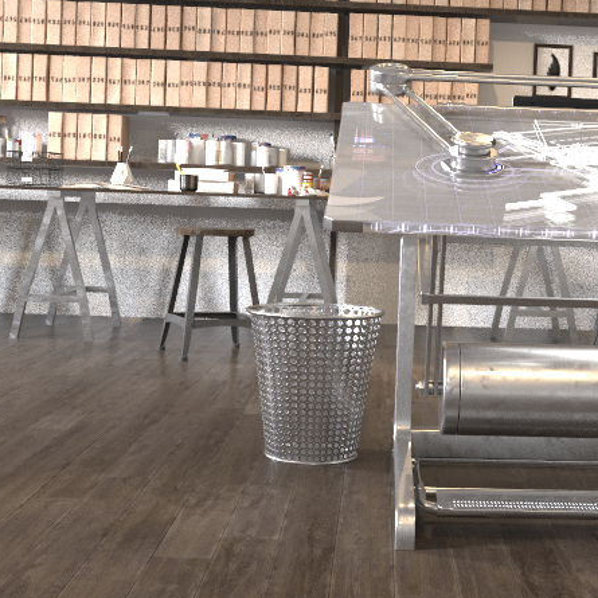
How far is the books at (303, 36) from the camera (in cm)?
589.1
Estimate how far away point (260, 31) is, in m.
5.843
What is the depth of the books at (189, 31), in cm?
585.6
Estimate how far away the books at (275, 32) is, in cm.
588.0
